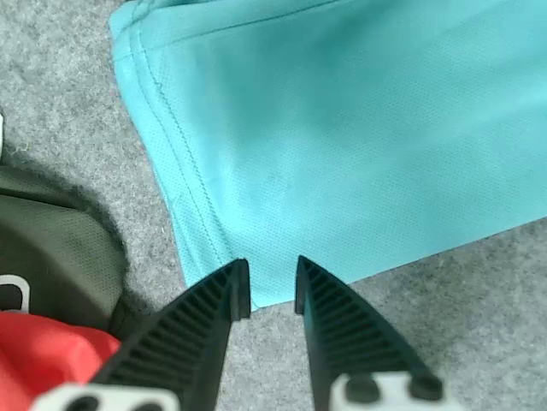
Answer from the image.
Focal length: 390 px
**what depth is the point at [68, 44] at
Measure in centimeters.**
Seen from the camera, the point at [68, 44] lies at a depth of 17.9 centimeters.

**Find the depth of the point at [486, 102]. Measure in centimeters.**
The distance from the camera to the point at [486, 102] is 18.0 centimeters.

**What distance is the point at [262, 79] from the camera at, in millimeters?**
In camera coordinates, the point at [262, 79] has a depth of 180 millimeters.

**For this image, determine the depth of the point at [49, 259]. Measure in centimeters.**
Relative to the camera, the point at [49, 259] sits at a depth of 18.4 centimeters.

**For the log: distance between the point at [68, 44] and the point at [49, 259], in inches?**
Taking depth into account, the point at [68, 44] and the point at [49, 259] are 4.0 inches apart.

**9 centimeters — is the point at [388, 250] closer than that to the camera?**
No.

